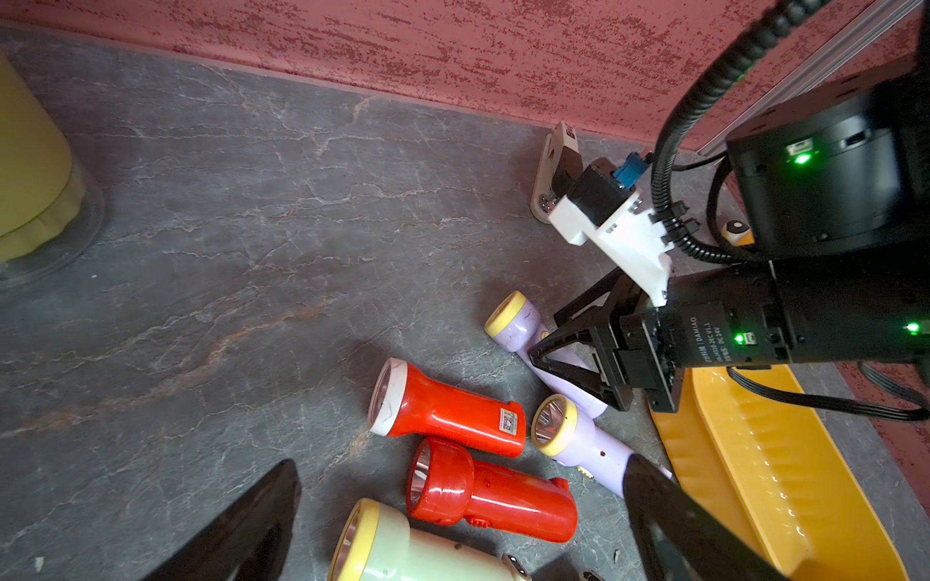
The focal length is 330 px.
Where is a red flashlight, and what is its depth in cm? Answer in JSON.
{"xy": [457, 489], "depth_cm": 20.5}
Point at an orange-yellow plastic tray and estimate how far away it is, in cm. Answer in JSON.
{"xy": [757, 461], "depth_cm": 36.2}
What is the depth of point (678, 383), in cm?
20.9
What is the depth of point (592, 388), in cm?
23.6
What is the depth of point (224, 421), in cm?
21.1
